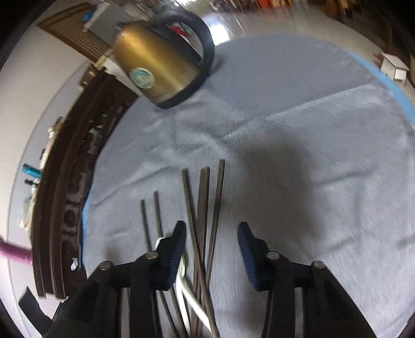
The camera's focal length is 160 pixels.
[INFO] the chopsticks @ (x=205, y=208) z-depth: 0.194 m
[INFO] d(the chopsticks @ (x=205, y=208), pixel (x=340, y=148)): 0.178 m
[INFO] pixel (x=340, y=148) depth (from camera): 0.131 m
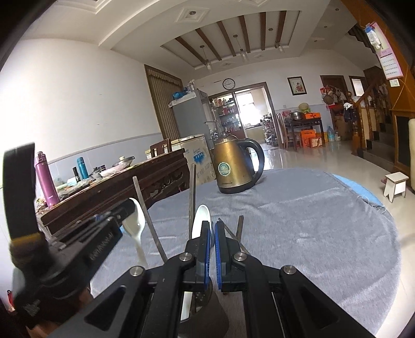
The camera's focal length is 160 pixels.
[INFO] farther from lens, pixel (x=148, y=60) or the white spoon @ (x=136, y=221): Pixel (x=148, y=60)
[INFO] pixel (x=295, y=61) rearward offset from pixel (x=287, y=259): 2.881 m
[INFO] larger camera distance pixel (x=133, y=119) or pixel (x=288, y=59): Pixel (x=288, y=59)
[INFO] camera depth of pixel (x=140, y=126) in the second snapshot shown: 2.118 m
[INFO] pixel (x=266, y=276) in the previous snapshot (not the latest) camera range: 0.067 m
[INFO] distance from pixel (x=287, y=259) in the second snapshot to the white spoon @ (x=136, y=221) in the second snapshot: 0.253 m
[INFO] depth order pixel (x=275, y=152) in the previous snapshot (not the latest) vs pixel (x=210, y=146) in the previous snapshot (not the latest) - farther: Pixel (x=210, y=146) in the previous snapshot (not the latest)
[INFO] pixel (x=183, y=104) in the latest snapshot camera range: 2.883 m
